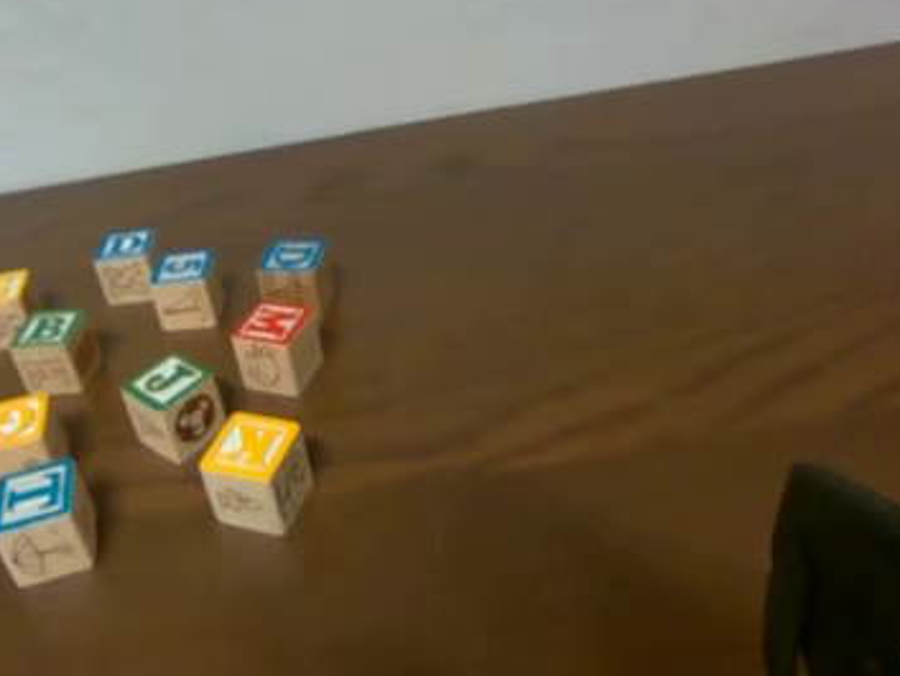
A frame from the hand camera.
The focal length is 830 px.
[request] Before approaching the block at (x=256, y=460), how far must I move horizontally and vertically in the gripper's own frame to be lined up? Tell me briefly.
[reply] Move the gripper 0.030 m left and 0.123 m down.
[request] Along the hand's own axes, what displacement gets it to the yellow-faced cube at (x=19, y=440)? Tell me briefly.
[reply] You'd move 0.129 m left, 0.135 m down and 0.198 m forward.
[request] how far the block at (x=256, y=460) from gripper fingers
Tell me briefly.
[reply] roughly 0.213 m
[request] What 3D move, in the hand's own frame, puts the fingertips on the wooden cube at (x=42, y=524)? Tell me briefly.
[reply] You'd move 0.105 m left, 0.138 m down and 0.154 m forward.
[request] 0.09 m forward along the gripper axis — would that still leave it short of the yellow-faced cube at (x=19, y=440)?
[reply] yes
